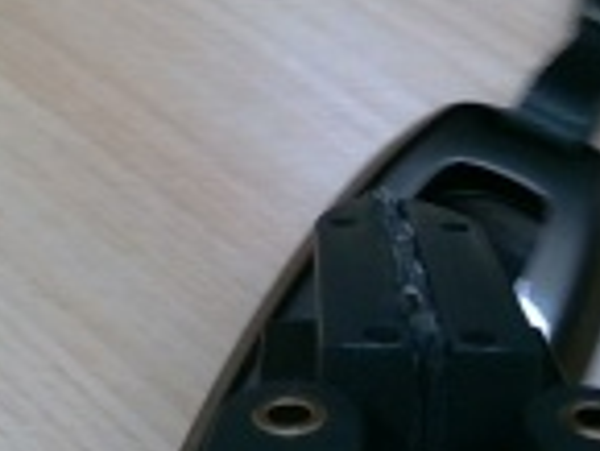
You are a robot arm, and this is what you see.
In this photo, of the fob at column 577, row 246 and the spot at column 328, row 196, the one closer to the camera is the fob at column 577, row 246.
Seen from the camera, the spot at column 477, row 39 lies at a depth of 0.153 meters.
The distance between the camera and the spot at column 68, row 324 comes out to 0.134 meters.
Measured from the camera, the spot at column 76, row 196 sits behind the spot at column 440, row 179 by 0.031 meters.
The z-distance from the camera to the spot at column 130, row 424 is 0.125 meters.
